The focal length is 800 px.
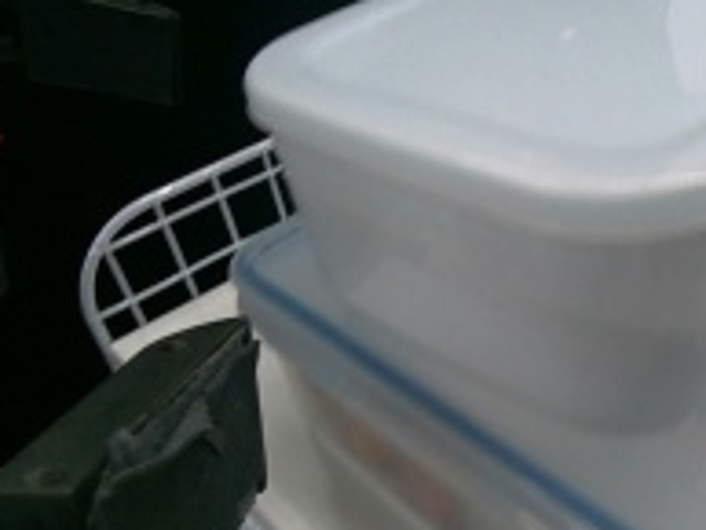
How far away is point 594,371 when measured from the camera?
0.504 ft

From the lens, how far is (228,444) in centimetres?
9.1

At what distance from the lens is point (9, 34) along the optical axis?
0.741 feet

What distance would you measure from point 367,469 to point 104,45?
0.139 meters

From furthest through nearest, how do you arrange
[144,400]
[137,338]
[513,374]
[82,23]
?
[137,338], [82,23], [513,374], [144,400]

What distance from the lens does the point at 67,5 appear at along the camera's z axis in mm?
220

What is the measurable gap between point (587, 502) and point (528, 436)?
2.2 cm

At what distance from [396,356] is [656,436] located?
0.071m

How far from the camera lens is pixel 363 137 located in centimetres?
16.5

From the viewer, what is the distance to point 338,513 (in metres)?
0.245

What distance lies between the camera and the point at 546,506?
156mm

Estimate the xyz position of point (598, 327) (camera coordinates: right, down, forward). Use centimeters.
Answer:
(4.7, 1.2, 14.8)

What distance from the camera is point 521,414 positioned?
0.173 meters

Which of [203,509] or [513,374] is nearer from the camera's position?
[203,509]

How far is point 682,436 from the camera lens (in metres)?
0.156

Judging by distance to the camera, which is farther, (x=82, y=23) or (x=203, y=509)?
(x=82, y=23)

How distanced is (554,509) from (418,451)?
45mm

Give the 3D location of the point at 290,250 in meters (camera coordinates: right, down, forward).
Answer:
(-0.017, -0.004, 0.248)

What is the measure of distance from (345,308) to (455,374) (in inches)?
1.61

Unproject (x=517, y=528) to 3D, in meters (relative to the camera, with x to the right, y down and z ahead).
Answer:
(0.036, 0.058, 0.169)

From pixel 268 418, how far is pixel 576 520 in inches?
6.24

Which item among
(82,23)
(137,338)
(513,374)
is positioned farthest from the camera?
(137,338)
